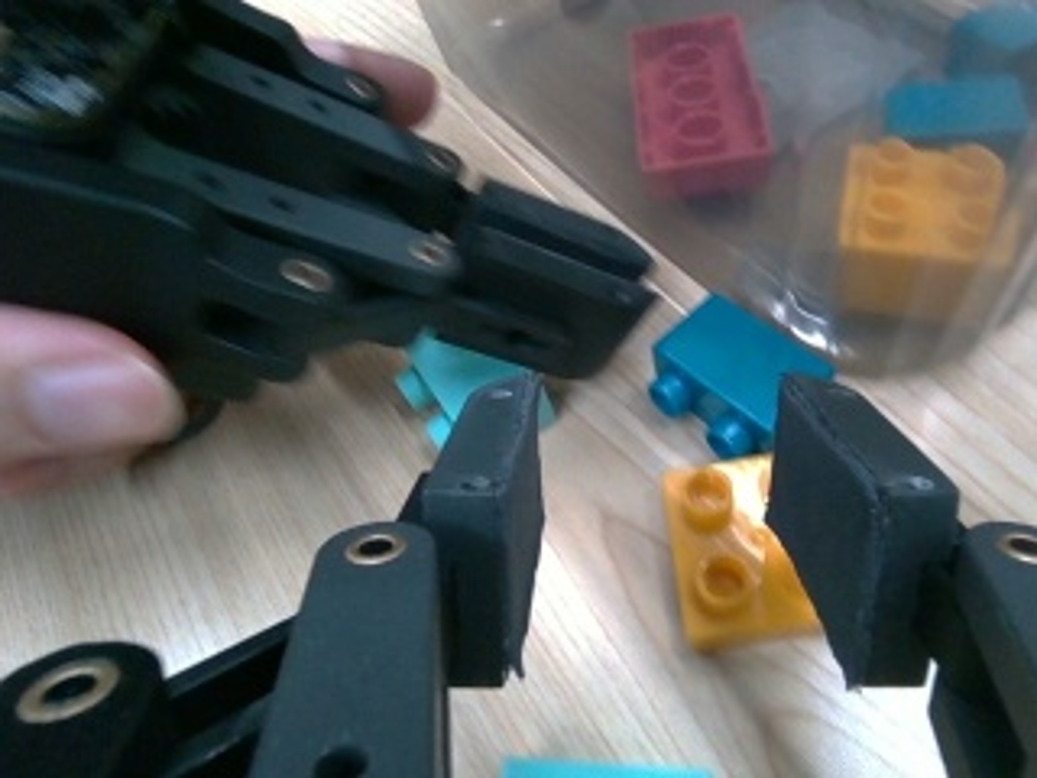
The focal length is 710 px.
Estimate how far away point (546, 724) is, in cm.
12.1
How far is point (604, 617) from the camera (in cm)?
13.0
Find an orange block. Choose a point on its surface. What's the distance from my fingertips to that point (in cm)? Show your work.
Where the fingertips would meet: at (656, 429), depth ≈ 11.2 cm
Orange block: at (743, 598), depth ≈ 11.6 cm
Forward = object depth − fingertip depth = 11.6 − 11.2 = 0.4 cm
Right of the fingertips ≈ 1.5 cm
Down from the fingertips ≈ 2.8 cm
Total distance = √(forward² + right² + down²) = √(0.4² + 1.5² + 2.8²) = 3.2 cm
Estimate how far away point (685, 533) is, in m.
0.13
